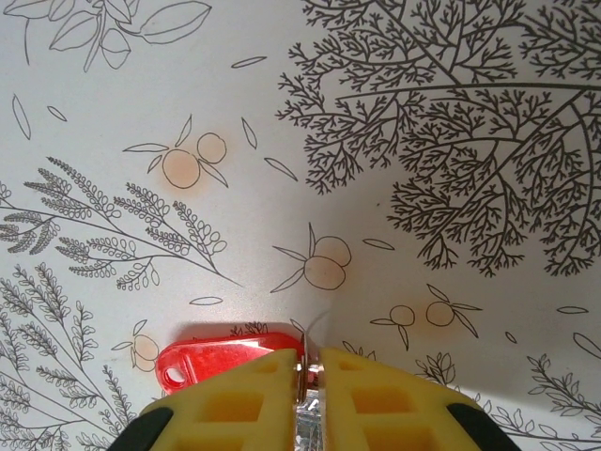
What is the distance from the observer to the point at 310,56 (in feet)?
0.280

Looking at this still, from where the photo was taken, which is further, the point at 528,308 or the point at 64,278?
the point at 64,278

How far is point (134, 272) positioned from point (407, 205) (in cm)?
8.3

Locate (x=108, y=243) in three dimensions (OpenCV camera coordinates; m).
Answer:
(-0.060, 0.006, 0.113)

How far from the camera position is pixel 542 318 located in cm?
8.5

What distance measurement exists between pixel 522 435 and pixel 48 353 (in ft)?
0.501

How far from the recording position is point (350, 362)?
8.1 centimetres

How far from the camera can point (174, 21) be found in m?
0.092

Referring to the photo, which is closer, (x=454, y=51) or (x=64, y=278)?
(x=454, y=51)

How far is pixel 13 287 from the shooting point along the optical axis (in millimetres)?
128

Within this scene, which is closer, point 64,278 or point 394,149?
point 394,149

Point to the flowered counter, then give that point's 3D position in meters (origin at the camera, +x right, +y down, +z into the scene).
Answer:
(423, 113), at (0.027, -0.025, 0.082)

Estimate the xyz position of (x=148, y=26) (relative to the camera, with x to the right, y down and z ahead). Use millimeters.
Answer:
(-40, -51, 94)

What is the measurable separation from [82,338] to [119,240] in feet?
0.138

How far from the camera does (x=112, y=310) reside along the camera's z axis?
11.8cm

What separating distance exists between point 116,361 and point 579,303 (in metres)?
0.135

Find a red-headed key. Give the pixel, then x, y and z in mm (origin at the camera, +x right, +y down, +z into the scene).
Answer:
[221, 361], at (-24, 40, 109)

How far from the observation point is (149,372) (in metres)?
0.120

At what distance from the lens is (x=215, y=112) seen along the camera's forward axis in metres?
0.094
